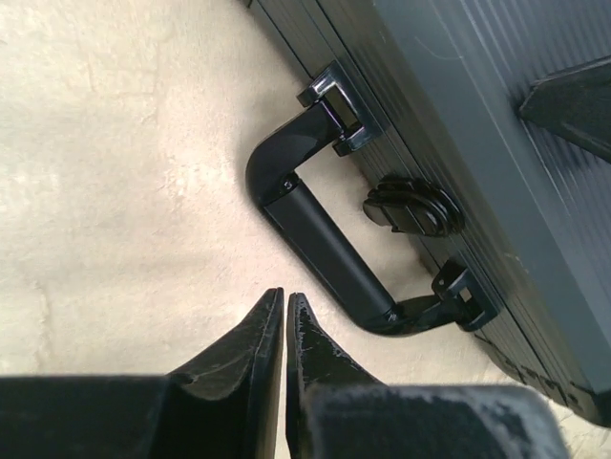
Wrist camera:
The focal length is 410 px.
The image puts the surface at (252, 284) at a depth of 9in.
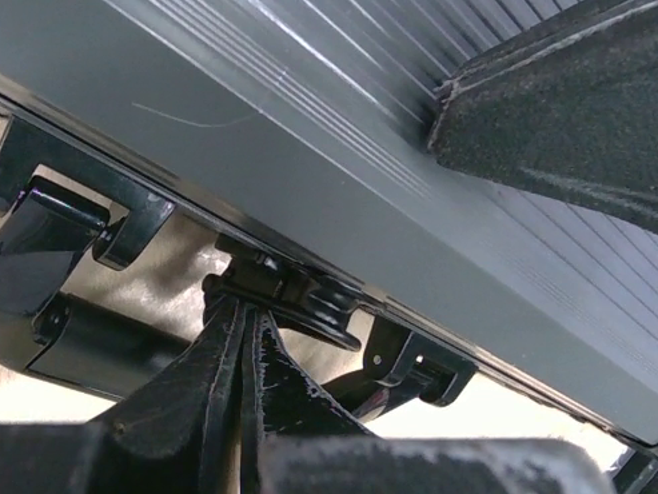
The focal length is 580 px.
The image puts the surface at (563, 210) at a depth of 5in.
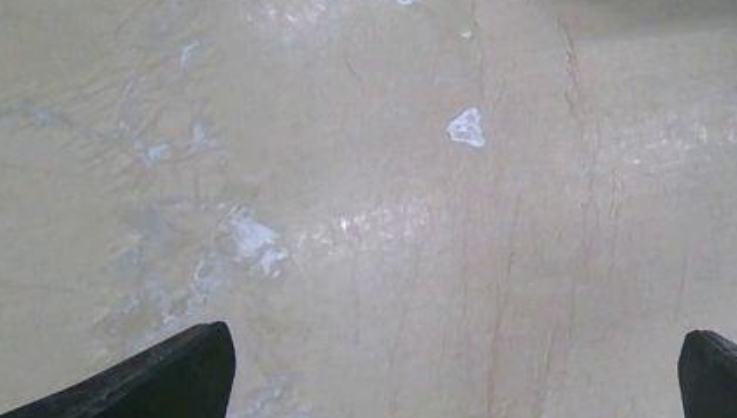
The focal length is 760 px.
The image puts the surface at (20, 178) at a depth of 15in.
